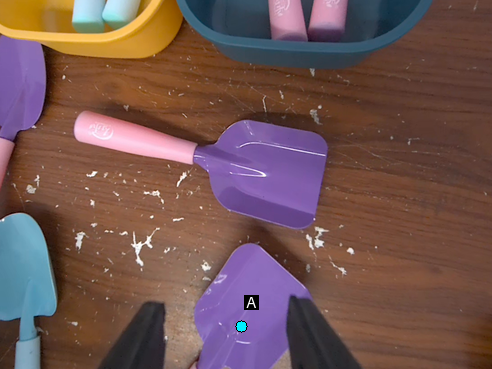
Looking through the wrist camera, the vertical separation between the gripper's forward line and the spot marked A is 13.3 centimeters down.
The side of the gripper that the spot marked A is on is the right.
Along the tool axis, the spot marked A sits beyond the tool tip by 9.0 centimeters.
